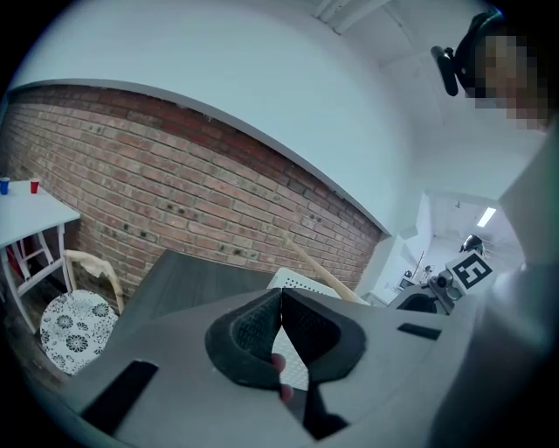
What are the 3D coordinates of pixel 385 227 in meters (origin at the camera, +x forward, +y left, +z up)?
(1.138, -1.074, -0.048)

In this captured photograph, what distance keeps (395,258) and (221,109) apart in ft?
6.794

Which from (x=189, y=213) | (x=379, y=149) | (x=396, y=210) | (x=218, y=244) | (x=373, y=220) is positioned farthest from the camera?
(x=396, y=210)

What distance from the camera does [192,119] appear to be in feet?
1.520

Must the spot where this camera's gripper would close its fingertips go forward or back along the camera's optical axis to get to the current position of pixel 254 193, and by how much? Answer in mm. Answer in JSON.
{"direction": "forward", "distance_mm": 573}

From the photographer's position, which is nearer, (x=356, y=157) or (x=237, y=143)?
(x=237, y=143)

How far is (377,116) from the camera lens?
0.777 m

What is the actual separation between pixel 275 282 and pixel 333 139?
2.528ft

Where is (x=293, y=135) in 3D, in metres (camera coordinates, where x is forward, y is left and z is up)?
(0.555, -0.064, 0.417)

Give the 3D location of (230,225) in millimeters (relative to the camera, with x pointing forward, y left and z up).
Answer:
(664, 263, -11)

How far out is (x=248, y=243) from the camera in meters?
0.730

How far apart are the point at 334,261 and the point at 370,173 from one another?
30.60 inches

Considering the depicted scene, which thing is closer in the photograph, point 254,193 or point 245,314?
point 245,314

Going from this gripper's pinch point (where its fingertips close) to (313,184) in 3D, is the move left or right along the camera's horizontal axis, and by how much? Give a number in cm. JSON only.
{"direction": "right", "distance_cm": 20.4}

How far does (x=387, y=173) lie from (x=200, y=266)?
5.078ft

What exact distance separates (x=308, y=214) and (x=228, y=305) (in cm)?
82.4

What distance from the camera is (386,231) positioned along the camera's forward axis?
3.997 ft

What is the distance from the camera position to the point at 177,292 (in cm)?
35.8

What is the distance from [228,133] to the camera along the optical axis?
553 mm

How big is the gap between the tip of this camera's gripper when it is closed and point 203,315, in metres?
0.072

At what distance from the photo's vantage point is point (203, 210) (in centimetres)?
59.2

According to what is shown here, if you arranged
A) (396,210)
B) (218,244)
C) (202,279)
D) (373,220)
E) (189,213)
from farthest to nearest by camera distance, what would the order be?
1. (396,210)
2. (373,220)
3. (218,244)
4. (189,213)
5. (202,279)

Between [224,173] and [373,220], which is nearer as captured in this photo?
[224,173]

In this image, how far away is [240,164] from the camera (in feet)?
2.024

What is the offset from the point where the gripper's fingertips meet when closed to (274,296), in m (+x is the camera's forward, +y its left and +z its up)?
(-0.014, 0.012, -0.004)

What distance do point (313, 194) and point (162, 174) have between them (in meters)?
0.851

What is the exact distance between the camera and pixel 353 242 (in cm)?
115.7
